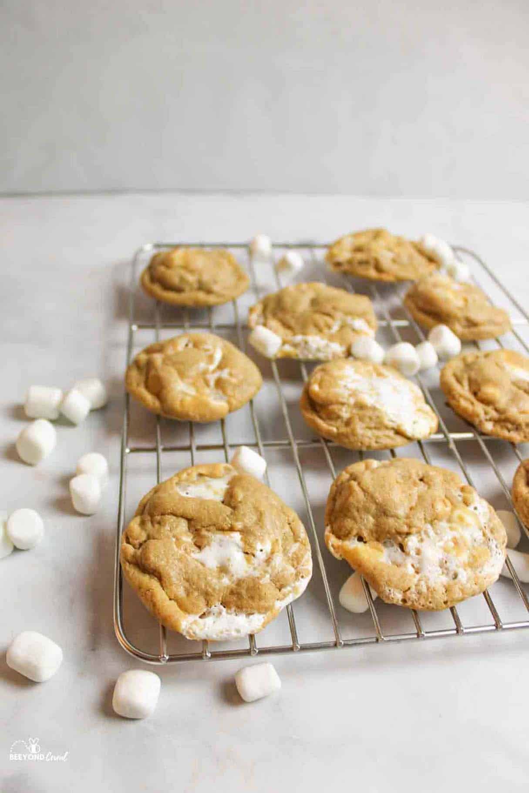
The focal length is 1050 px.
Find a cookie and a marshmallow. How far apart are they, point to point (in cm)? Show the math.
Cookie: at (214, 553), depth ≈ 39.7 cm
Marshmallow: at (34, 656), depth ≈ 37.4 cm
Difference in the image plane ≈ 7.1 cm
Depth difference = 39.7 − 37.4 = 2.3 cm
Straight-line distance = √(difference in the image plane² + depth difference²) = √(7.1² + 2.3²) = 7.5 cm
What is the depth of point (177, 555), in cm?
39.4
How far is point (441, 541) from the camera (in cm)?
40.5
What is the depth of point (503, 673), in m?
0.394
